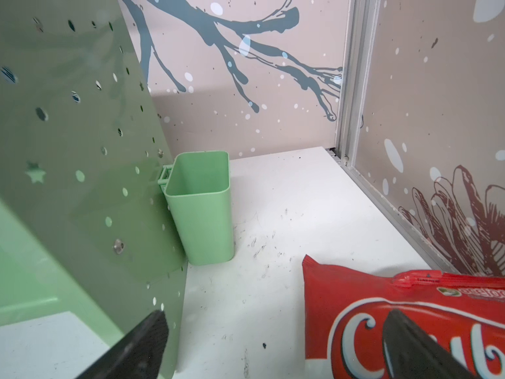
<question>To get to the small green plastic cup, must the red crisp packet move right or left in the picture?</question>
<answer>left</answer>
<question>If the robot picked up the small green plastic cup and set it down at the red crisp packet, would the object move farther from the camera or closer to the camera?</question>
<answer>closer</answer>
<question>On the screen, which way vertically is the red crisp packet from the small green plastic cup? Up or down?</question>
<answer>down</answer>
